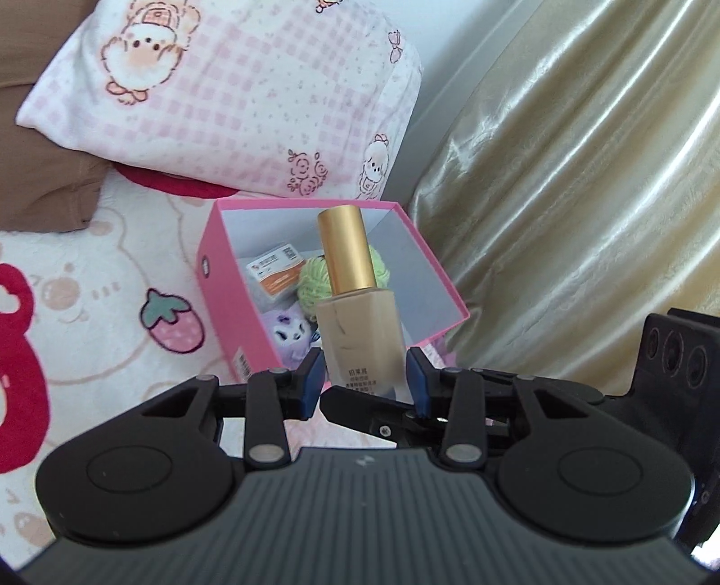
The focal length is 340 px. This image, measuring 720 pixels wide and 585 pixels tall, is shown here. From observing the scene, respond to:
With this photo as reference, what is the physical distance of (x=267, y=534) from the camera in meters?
0.039

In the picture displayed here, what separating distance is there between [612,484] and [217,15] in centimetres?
47.4

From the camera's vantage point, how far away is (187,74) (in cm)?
29.2

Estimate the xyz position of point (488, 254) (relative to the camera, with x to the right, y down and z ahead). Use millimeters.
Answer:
(311, -56, 794)

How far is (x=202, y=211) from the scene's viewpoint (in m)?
0.408

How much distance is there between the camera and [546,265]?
694 mm

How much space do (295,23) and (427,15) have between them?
0.462 m

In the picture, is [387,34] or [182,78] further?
[387,34]

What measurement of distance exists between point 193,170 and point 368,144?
1.052ft

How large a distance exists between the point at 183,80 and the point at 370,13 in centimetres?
35.5

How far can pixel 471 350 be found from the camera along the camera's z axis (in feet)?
2.733

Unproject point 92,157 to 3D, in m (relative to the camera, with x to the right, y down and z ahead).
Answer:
(-0.305, -0.135, 0.269)

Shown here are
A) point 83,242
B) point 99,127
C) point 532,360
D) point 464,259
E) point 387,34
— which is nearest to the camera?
point 99,127

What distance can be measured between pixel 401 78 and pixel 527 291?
54.9cm

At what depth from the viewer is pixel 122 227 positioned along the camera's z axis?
32.2cm

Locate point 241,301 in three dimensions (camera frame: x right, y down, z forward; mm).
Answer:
(-103, 21, 274)

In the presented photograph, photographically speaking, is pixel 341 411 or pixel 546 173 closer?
pixel 341 411

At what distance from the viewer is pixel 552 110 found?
2.084 feet

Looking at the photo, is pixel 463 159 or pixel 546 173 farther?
pixel 463 159

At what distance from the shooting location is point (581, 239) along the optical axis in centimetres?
62.5

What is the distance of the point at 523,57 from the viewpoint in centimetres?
59.1

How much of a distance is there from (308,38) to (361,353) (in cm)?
46.5

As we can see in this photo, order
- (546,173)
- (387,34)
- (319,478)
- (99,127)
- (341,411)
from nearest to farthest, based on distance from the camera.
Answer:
(319,478), (341,411), (99,127), (387,34), (546,173)
